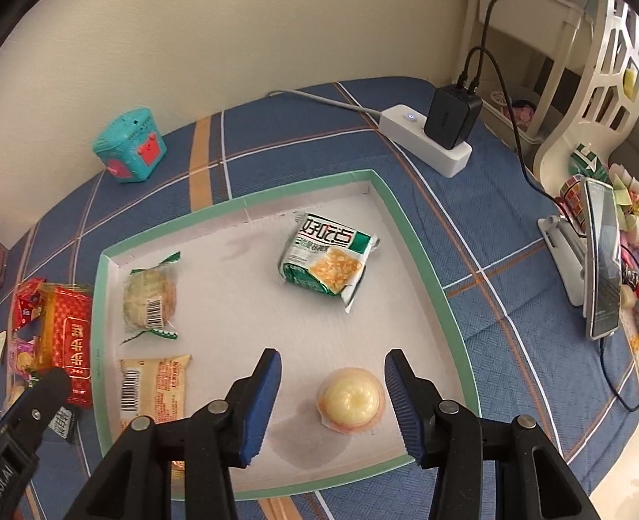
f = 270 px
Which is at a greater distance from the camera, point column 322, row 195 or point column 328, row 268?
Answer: point column 322, row 195
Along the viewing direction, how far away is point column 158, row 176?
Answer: 306 mm
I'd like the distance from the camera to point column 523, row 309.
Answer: 193 mm
